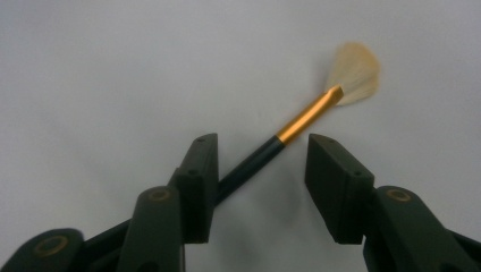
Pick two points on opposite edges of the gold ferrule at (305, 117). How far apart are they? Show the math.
Real size ≈ 3.6 cm
Edge pixels: (280, 139), (341, 89)
Size in the image = √((341 − 280)² + (139 − 89)²) = 79 px
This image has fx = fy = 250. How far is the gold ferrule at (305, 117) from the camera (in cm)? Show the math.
Depth = focal length × real size / size in the image = 250 × 3.6 / 79 = 11.4 cm
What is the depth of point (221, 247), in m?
0.115
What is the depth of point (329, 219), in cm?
7.7
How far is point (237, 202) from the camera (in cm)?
11.6
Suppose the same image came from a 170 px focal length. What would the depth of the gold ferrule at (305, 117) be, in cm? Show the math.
Depth = focal length × real size / size in the image = 170 × 3.6 / 79 = 7.7 cm
